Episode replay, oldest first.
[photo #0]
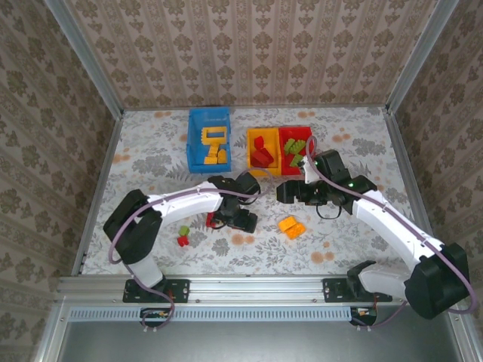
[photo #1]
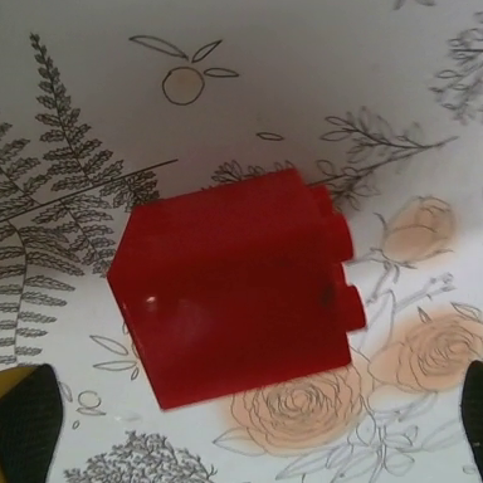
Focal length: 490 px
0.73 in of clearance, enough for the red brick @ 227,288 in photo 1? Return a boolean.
false
